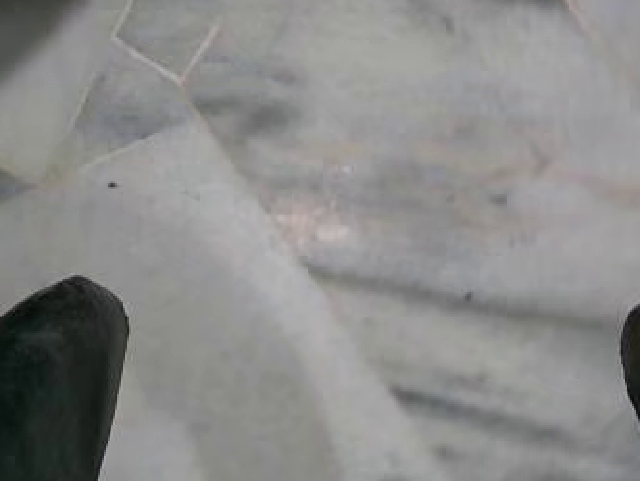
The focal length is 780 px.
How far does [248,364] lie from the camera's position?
0.663 metres

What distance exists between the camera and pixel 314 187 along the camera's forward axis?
685 millimetres

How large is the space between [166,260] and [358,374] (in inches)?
7.64

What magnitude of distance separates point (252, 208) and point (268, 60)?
5.30 inches

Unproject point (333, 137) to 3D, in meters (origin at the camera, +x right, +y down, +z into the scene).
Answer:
(0.012, -0.089, 0.691)

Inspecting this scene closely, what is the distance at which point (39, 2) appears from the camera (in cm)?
73.4

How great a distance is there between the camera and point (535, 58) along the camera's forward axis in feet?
2.266

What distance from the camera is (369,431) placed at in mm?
648

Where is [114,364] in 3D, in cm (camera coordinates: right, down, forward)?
(-2.6, 1.6, 9.8)

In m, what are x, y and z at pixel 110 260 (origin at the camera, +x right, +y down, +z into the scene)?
(-0.184, 0.018, 0.686)

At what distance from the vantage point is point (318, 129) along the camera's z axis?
0.693 meters

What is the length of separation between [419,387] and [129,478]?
25.8cm

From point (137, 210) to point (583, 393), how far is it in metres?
0.413

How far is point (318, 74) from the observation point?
700mm

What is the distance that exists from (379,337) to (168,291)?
18.8cm

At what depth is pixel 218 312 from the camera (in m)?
0.672

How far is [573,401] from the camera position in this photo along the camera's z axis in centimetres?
64.1

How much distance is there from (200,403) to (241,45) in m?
0.318
